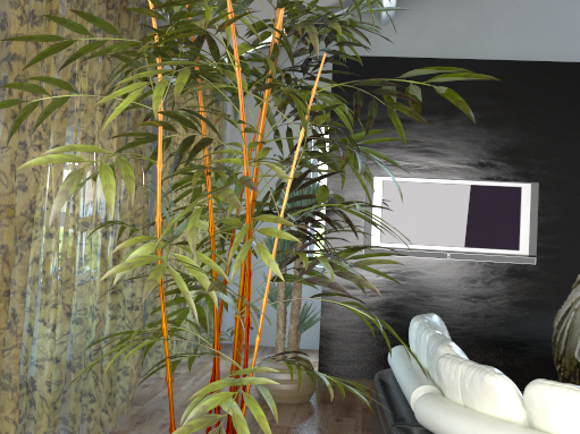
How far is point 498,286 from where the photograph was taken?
26.6 feet

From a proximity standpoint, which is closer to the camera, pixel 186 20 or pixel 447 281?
pixel 186 20

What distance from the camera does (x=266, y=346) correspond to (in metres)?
9.92

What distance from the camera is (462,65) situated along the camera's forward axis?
8.15m

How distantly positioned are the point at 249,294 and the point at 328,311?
5721mm

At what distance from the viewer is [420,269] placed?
8.16 m

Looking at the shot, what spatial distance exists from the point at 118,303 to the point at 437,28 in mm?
4807

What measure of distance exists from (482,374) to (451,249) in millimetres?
4901

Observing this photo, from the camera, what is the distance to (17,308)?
1037 centimetres

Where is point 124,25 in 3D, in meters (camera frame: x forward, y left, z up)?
(12.82, 2.15, 2.48)

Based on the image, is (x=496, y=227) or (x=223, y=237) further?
(x=496, y=227)

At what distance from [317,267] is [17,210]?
9.80ft

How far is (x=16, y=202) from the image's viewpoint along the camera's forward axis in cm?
980

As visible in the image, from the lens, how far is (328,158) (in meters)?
2.76

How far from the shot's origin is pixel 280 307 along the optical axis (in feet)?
22.9

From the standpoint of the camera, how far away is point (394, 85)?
7.89 feet

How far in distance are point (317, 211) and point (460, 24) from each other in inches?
303

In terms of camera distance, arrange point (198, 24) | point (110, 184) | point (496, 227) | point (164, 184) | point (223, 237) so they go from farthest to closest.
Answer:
point (164, 184) > point (496, 227) > point (223, 237) > point (110, 184) > point (198, 24)

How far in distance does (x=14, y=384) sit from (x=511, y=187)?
18.4 feet

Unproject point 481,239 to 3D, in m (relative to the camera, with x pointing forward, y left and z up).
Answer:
(8.08, -1.50, -0.17)

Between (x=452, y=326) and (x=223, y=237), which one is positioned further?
(x=452, y=326)

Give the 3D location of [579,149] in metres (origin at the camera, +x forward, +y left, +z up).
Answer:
(8.08, -2.27, 0.54)

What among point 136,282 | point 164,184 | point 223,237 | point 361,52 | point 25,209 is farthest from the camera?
point 164,184
